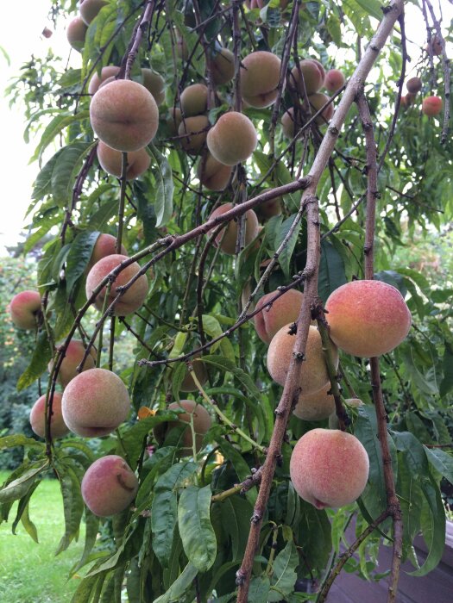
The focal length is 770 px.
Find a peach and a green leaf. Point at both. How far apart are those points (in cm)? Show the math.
Peach: pixel (368, 318), depth: about 58.4 cm
Green leaf: pixel (162, 187), depth: about 79.4 cm
Difference across the image: about 21.8 cm
Depth difference = 79.4 - 58.4 = 21.0 cm
Total distance = sqrt(difference across the image^2 + depth difference^2) = sqrt(21.8^2 + 21.0^2) = 30.3 cm
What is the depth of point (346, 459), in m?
0.58
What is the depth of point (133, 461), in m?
0.78
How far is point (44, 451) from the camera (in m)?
0.79
